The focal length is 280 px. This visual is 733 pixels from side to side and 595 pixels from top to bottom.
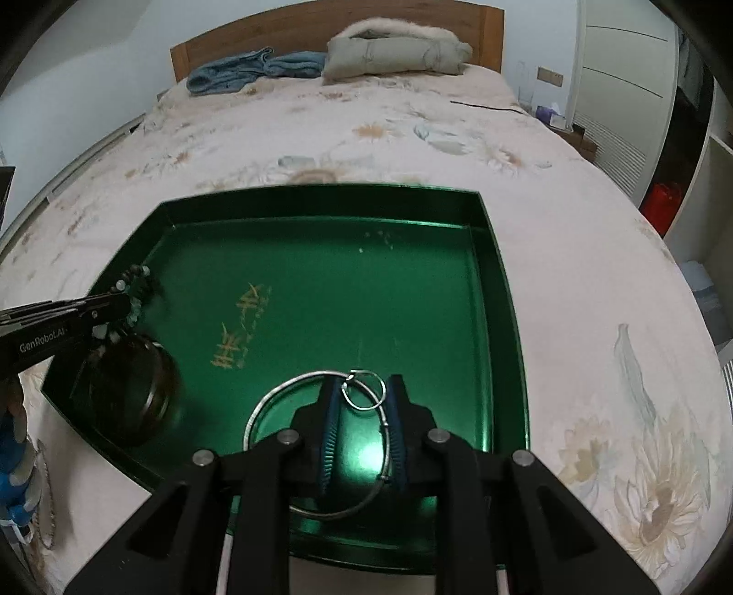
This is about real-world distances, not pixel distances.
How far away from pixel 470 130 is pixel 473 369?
1.479 ft

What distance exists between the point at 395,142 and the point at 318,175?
0.468ft

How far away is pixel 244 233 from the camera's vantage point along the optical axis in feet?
0.70

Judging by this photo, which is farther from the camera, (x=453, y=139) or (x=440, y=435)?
(x=453, y=139)

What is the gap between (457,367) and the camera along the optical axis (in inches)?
5.35

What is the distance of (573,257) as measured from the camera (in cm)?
18.2

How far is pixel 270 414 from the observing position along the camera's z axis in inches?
4.87

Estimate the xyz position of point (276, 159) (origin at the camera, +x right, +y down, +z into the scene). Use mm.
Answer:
(-111, -191, 315)

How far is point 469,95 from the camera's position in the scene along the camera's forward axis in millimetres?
648

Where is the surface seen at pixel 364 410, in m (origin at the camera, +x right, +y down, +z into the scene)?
(0.001, 0.047, 0.123)

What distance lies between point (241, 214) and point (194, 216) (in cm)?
5.7

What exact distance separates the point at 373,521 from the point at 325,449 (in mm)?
54

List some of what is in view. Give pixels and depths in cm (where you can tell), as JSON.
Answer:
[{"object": "thin chain", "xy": [46, 504]}, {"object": "amber bangle", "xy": [156, 389]}, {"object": "small ring", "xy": [363, 389]}, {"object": "green tray", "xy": [500, 283], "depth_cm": 13.5}, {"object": "wardrobe", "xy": [627, 92]}, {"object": "silver bangle", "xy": [275, 397]}]

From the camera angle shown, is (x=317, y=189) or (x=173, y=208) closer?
(x=317, y=189)

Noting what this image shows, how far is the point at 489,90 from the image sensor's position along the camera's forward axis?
667 mm

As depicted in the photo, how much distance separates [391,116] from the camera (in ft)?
1.43

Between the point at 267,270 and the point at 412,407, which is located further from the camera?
the point at 267,270

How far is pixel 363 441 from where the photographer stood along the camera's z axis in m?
0.12
